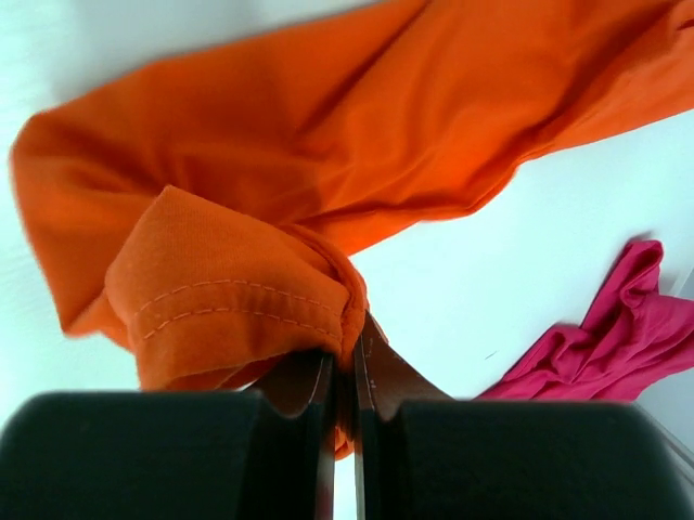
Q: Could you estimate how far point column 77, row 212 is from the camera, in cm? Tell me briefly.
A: Along the camera's viewing axis, point column 77, row 212 is 16.5 cm out.
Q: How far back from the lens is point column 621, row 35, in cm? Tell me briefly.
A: The distance between the lens and point column 621, row 35 is 21.4 cm.
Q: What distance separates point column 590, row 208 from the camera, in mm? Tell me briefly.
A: The distance between the lens and point column 590, row 208 is 331 mm.
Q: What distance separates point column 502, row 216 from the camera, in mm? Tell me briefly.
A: Point column 502, row 216 sits 293 mm from the camera.
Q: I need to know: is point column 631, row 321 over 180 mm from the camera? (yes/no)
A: yes
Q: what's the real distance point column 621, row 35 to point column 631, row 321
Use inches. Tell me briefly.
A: The distance of point column 621, row 35 from point column 631, row 321 is about 12.2 in.
